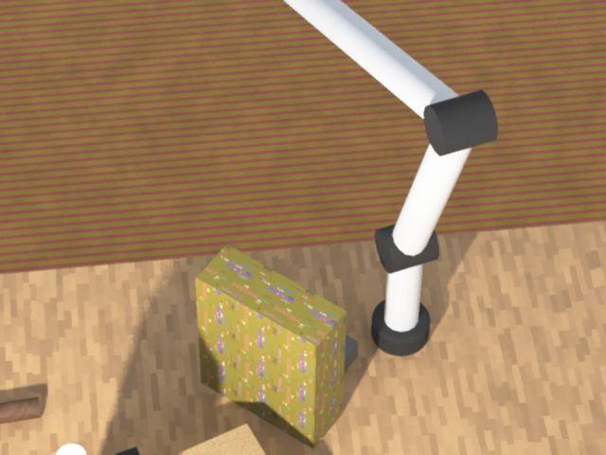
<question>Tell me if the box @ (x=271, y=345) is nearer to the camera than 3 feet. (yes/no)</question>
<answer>no</answer>
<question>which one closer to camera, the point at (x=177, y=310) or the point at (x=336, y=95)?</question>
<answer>the point at (x=177, y=310)</answer>
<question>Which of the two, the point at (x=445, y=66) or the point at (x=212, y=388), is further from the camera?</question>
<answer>the point at (x=445, y=66)</answer>
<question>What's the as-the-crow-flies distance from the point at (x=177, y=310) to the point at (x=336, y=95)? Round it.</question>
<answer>around 5 feet</answer>
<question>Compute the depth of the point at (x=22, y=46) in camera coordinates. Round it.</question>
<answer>around 13 feet</answer>
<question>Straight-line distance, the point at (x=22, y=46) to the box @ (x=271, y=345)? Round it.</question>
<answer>around 6 feet</answer>
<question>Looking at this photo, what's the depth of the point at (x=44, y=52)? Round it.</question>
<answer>around 13 feet</answer>
